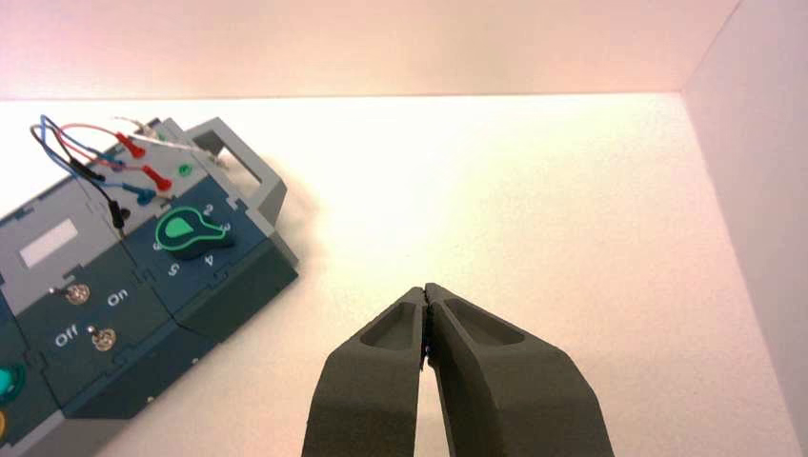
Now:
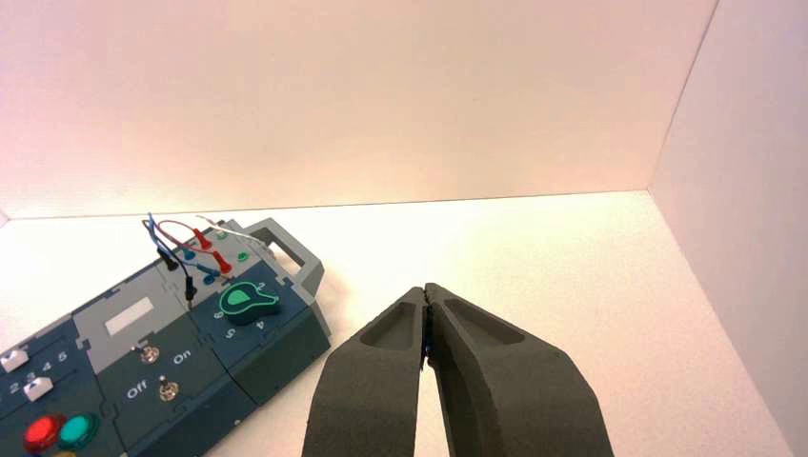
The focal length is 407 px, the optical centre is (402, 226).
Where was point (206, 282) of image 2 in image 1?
[140, 202]
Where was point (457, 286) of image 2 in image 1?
[446, 211]
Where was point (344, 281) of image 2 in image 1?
[313, 195]
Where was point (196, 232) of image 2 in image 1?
[121, 138]
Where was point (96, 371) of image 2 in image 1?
[15, 312]
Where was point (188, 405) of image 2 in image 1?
[128, 355]
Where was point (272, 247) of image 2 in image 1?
[222, 153]
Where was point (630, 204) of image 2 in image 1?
[657, 110]
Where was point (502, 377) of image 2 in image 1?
on the gripper
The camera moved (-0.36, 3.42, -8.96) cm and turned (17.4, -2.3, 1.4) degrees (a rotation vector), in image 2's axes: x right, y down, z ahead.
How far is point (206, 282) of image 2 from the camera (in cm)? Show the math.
In image 1: (140, 202)
Lens distortion: small
Without the rotation = (140, 202) rotated by (-17.4, 2.3, -1.4) degrees = (156, 333)
Parallax in y = 333 - 282 = 51 px
Pixels from centre = 333 - 226 = 107 px
Depth = (focal length * move down - pixels from centre * move ahead) / parallax = (407 * 3.42 - 107 * (-8.96)) / 51 = (1391.94 - (-958.72)) / 51 = 2350.66 / 51 = 46.1 cm
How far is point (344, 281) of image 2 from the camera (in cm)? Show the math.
In image 1: (313, 195)
Lens distortion: small
Without the rotation = (313, 195) rotated by (-17.4, 2.3, -1.4) degrees = (329, 322)
Parallax in y = 322 - 281 = 41 px
Pixels from centre = 322 - 226 = 96 px
Depth = (focal length * move down - pixels from centre * move ahead) / parallax = (407 * 3.42 - 96 * (-8.96)) / 41 = (1391.94 - (-860.16)) / 41 = 2252.1 / 41 = 54.9 cm
